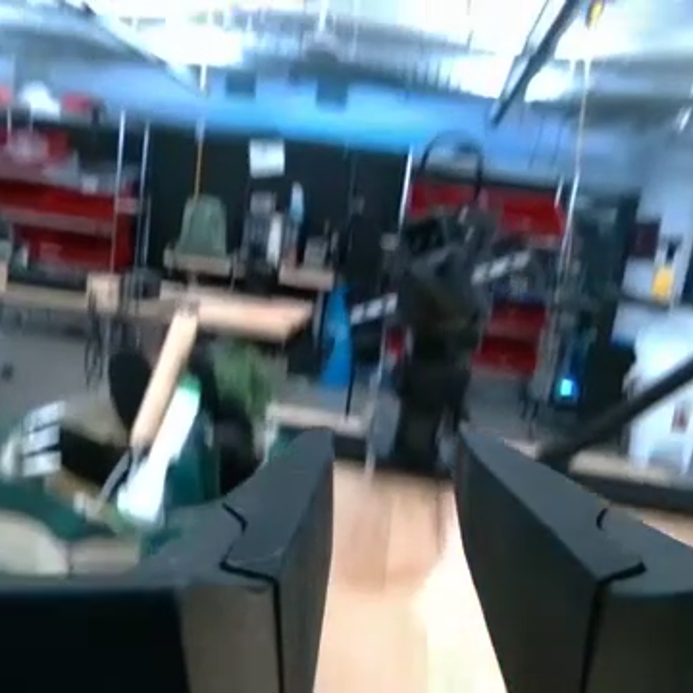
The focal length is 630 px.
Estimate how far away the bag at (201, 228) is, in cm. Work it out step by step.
Actual span: about 43.7 cm
Edges: (201, 195), (201, 255)
Span in pixels = 255 - 195 = 60 px
Depth = focal length * actual span / span in pixels = 630 * 43.7 / 60 = 458.9 cm
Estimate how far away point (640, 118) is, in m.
4.197
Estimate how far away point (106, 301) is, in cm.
210.2
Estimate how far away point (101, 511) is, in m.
0.276
